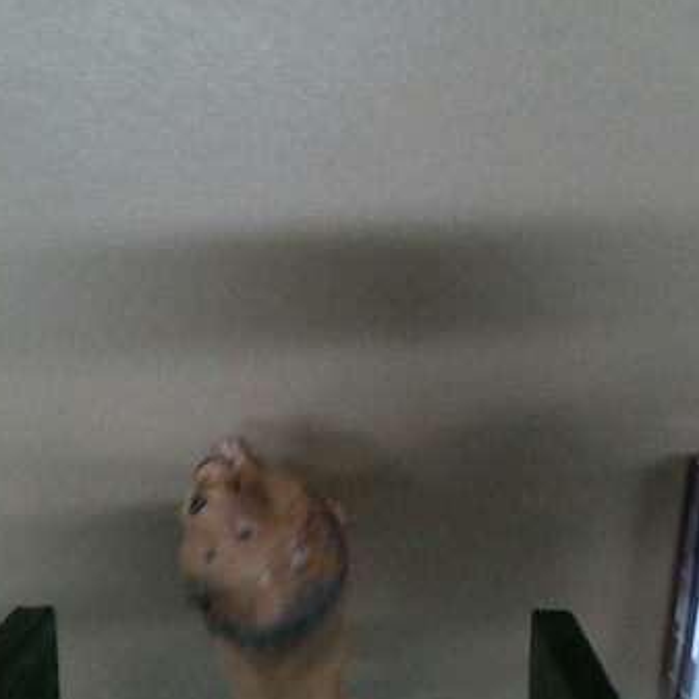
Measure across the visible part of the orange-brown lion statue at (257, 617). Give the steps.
Actual size ~ 3.1 cm
Edge pixels: (202, 617), (343, 617)
Size in the image = 343 - 202 = 141 px
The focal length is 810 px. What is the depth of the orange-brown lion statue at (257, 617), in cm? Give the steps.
Depth = focal length * actual size / size in the image = 810 * 3.1 / 141 = 17.8 cm
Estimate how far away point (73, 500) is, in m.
0.219
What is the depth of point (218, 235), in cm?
20.6
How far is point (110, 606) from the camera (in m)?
0.226
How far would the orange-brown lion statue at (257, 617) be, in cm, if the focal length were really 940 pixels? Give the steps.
Depth = focal length * actual size / size in the image = 940 * 3.1 / 141 = 20.7 cm
